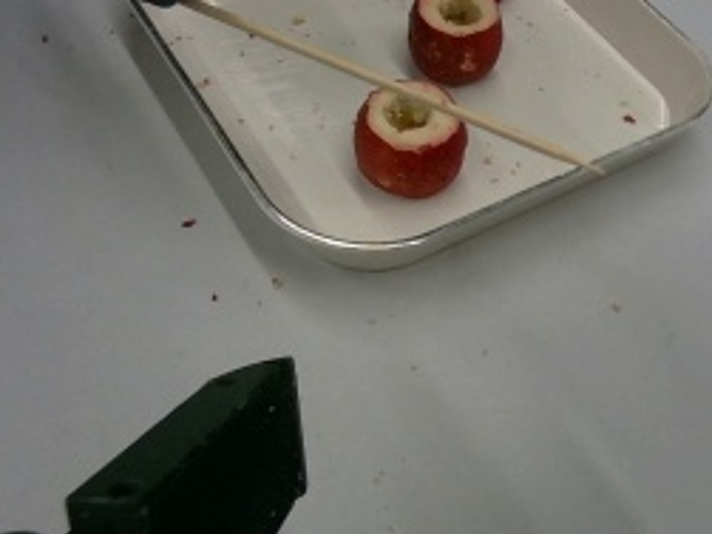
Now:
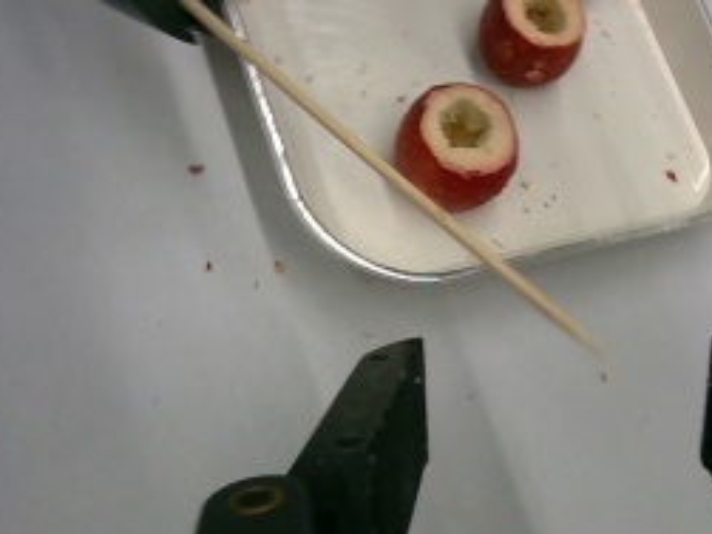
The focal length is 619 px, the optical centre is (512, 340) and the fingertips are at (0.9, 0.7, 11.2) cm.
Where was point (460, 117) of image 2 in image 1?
[405, 112]
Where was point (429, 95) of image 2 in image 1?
[370, 98]
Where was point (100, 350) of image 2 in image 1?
[135, 388]
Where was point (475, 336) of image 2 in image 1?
[477, 299]
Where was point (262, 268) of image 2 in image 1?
[262, 288]
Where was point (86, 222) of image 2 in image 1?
[104, 288]
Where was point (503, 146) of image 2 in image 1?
[447, 118]
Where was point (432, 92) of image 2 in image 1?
[372, 95]
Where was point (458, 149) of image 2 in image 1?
[406, 132]
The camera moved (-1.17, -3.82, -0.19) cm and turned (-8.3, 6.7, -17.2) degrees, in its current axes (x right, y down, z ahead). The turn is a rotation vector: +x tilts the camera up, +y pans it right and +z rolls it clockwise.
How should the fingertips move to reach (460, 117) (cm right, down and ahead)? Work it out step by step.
In image 1: (405, 112)
Lens distortion: small
Without the rotation = (405, 112) rotated by (8.3, -6.7, 17.2) degrees = (413, -37)
Disparity in y = -37 - 117 = -154 px
Pixels from centre = -37 - 340 = -377 px
Depth = (focal length * move down - pixels from centre * move ahead) / disparity = (619 * (-3.82) - (-377) * (-0.19)) / (-154) = (-2364.58 - 71.63) / (-154) = -2436.21 / (-154) = 15.8 cm
Right of the camera = (x - centre x) * depth / focal length = (460 - 512) * 15.8 / 619 = -1.3 cm
Down from the camera = (y - centre y) * depth / focal length = (117 - 340) * 15.8 / 619 = -5.7 cm
From the fingertips = (right, down, depth) - fingertips = (-1.3, -5.7, 15.8) - (0.9, 0.7, 11.2) = (-2.2, -6.4, 4.6) cm
If I closed now, would that point be between the fingertips? no
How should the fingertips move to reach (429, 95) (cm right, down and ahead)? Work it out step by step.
In image 1: (370, 98)
Lens distortion: small
Without the rotation = (370, 98) rotated by (8.3, -6.7, 17.2) degrees = (380, -67)
Disparity in y = -67 - 95 = -162 px
Pixels from centre = -67 - 340 = -407 px
Depth = (focal length * move down - pixels from centre * move ahead) / disparity = (619 * (-3.82) - (-407) * (-0.19)) / (-162) = (-2364.58 - 77.33) / (-162) = -2441.91 / (-162) = 15.1 cm
Right of the camera = (x - centre x) * depth / focal length = (429 - 512) * 15.1 / 619 = -2.0 cm
Down from the camera = (y - centre y) * depth / focal length = (95 - 340) * 15.1 / 619 = -6.0 cm
From the fingertips = (right, down, depth) - fingertips = (-2.0, -6.0, 15.1) - (0.9, 0.7, 11.2) = (-2.9, -6.7, 3.9) cm
If I closed now, would that point be between the fingertips? no
